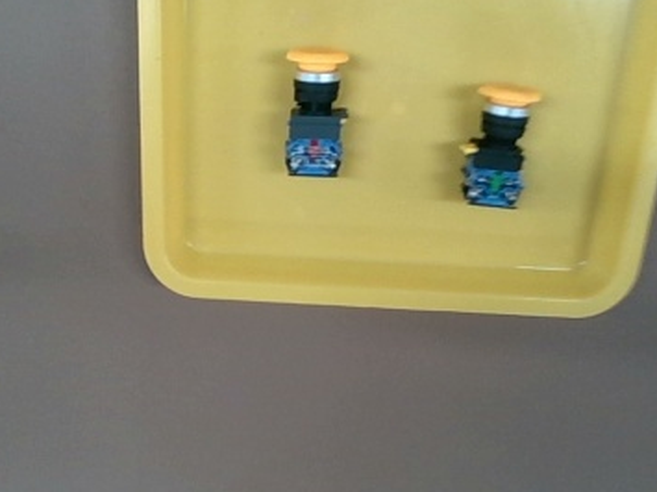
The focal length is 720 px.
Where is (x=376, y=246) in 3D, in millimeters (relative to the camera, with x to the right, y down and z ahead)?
(33, 1, 512)

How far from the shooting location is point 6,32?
0.459 metres

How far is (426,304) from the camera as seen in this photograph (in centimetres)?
50.0

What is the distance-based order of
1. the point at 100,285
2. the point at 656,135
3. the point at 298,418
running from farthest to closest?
the point at 298,418
the point at 100,285
the point at 656,135

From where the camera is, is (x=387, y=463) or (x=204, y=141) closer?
(x=204, y=141)

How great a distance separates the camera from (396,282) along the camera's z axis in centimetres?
50.1

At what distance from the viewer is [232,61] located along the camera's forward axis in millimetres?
470

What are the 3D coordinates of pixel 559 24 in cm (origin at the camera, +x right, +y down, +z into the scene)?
(14.6, -14.1, 46.9)

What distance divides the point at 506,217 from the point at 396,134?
97 millimetres

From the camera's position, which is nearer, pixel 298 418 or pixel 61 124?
pixel 61 124

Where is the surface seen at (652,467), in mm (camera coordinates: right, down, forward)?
(251, 172, 569)

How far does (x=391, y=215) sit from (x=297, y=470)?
0.720 feet

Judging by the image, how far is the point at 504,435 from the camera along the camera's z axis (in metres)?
0.558

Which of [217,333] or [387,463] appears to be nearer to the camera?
[217,333]

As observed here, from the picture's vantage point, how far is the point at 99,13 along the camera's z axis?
0.457 metres

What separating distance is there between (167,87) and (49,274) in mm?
168

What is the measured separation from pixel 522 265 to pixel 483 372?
0.086m

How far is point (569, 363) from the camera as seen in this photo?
54.0 centimetres

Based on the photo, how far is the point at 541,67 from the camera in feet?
1.565

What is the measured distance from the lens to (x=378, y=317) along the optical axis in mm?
526

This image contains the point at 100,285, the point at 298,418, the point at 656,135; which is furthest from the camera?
the point at 298,418

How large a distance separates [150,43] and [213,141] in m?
0.079

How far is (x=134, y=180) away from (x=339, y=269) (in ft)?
0.513
